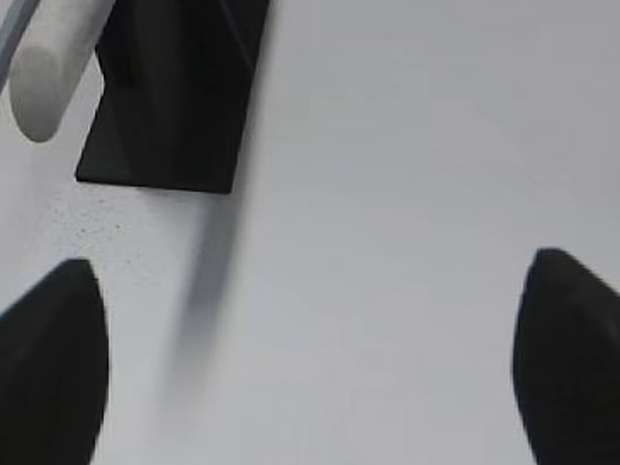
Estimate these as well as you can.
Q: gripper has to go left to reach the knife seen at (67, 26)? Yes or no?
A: Yes
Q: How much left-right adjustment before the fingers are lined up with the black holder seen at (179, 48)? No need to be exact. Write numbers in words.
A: Six centimetres to the left
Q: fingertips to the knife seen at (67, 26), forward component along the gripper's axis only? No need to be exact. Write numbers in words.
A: Seventeen centimetres
